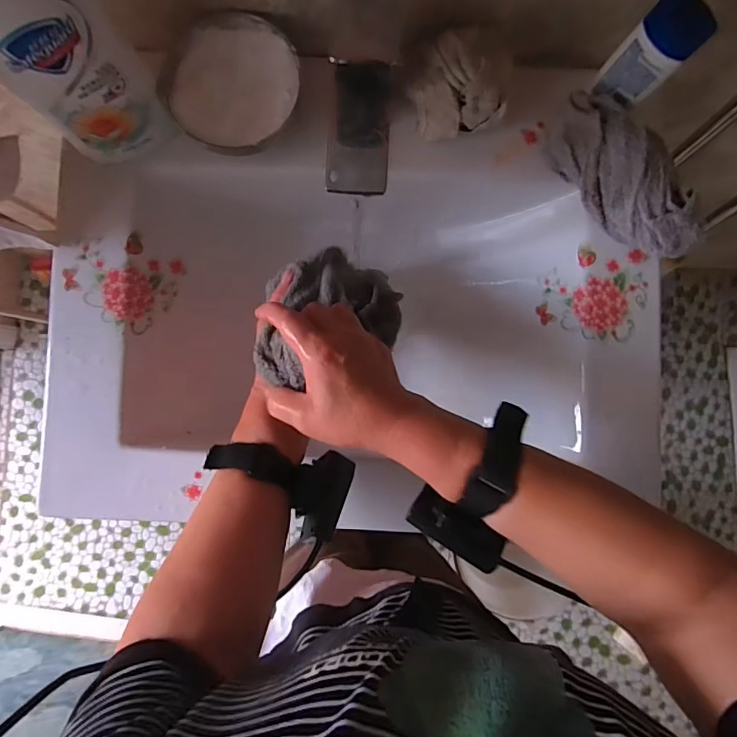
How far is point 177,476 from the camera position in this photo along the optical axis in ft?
1.485

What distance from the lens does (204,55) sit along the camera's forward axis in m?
0.410

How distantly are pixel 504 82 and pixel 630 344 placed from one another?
0.895 ft

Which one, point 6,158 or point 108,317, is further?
point 108,317

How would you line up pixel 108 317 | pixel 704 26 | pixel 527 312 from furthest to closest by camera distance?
pixel 527 312 → pixel 108 317 → pixel 704 26

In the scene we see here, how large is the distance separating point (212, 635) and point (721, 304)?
152.4cm

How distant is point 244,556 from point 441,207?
40.4 centimetres

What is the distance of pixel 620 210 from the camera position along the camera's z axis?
0.415 m

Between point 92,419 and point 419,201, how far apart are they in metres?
0.413

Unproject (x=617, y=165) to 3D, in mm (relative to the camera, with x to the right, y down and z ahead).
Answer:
(216, -176, 397)

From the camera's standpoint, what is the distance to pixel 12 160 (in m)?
0.382

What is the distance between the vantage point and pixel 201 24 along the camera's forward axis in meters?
0.406

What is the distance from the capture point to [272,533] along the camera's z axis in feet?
1.166

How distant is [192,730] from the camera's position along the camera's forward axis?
8.50 inches

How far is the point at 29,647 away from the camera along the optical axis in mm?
1124

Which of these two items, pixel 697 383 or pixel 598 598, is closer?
pixel 598 598

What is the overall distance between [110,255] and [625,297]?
510 mm

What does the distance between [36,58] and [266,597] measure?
40.4cm

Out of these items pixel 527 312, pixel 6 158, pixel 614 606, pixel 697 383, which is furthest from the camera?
pixel 697 383

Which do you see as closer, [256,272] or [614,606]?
[614,606]

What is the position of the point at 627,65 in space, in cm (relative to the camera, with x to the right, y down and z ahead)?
(21.7, -25.4, 37.8)

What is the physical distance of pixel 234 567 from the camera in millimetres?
325

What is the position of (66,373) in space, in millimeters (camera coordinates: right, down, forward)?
(-293, 3, 444)
